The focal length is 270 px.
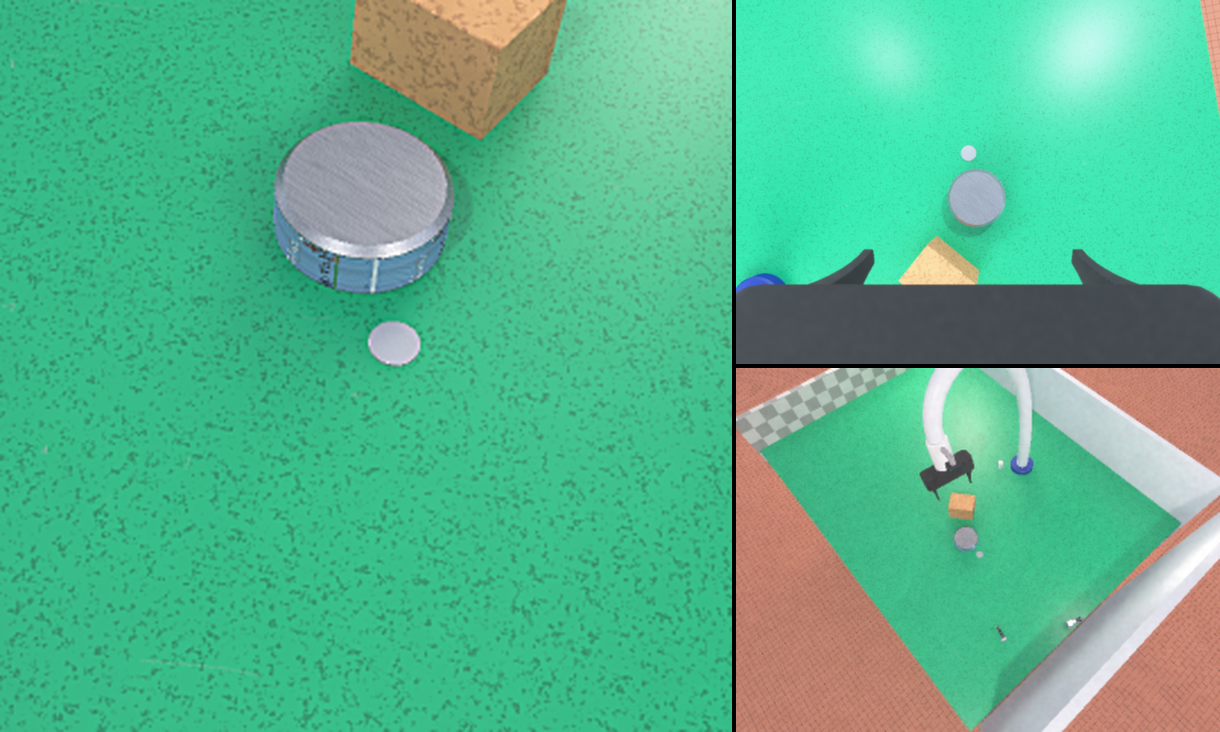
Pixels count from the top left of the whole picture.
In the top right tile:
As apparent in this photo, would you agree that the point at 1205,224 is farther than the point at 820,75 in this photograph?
No

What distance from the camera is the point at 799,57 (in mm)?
445

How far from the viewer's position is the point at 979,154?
0.429 metres

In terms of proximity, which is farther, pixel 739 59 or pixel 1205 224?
pixel 739 59

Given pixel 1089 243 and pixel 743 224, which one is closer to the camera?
pixel 1089 243

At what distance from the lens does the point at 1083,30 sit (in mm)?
422

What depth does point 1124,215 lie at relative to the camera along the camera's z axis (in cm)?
41.8

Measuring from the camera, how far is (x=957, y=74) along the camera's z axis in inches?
16.99

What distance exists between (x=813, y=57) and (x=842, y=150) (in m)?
0.160

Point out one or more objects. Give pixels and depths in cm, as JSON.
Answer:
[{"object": "coin", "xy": [968, 152], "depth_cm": 42.8}, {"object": "can", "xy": [976, 197], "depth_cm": 39.4}, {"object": "box", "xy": [940, 266], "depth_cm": 36.9}]

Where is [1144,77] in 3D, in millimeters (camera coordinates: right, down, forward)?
(248, -155, 417)

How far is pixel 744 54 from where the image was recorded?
45.0cm

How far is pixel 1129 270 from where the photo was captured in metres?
0.417

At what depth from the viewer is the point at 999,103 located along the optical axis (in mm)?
428

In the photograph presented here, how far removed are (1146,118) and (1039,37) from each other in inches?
7.95

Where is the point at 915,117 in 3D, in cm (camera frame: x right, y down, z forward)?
(-9.9, -10.2, 43.5)

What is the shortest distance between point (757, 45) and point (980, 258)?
508 mm

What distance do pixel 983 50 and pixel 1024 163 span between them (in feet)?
0.609
